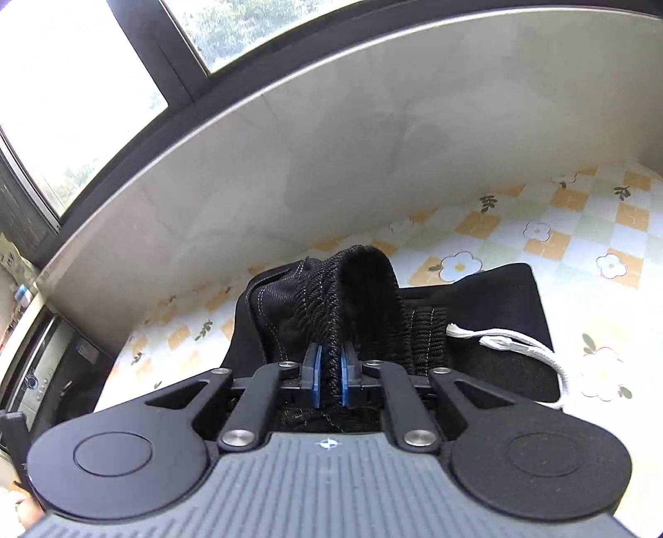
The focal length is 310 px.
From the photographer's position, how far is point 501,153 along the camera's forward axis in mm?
372

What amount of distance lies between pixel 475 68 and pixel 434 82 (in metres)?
0.061

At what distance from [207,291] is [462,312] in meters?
0.492

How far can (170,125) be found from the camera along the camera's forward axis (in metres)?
0.517

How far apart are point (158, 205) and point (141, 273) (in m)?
0.219

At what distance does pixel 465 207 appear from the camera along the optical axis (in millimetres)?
421

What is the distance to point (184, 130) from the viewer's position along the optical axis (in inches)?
19.81

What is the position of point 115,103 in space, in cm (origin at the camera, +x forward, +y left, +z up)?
(54.0, 49.6, 40.0)

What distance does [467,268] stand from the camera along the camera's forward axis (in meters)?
0.341

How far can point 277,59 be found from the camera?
16.49 inches

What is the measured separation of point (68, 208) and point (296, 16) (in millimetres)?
829

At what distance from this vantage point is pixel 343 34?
0.378 metres

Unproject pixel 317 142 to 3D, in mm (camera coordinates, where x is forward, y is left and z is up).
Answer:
(404, 9, 177)

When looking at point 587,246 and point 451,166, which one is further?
point 451,166

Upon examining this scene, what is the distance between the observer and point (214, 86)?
478 millimetres

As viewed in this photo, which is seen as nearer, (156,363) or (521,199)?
(521,199)

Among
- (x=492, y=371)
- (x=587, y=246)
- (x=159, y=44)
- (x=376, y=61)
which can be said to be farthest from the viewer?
(x=159, y=44)

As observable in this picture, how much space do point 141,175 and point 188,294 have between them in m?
0.283

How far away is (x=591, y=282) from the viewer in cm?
23.9

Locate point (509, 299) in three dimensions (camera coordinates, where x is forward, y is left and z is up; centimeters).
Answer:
(24.6, -16.7, -2.5)

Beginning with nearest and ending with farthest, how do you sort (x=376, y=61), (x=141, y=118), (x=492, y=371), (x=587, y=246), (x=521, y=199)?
(x=492, y=371) → (x=587, y=246) → (x=376, y=61) → (x=521, y=199) → (x=141, y=118)

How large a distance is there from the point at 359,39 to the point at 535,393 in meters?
0.496

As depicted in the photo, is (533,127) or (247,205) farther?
(247,205)
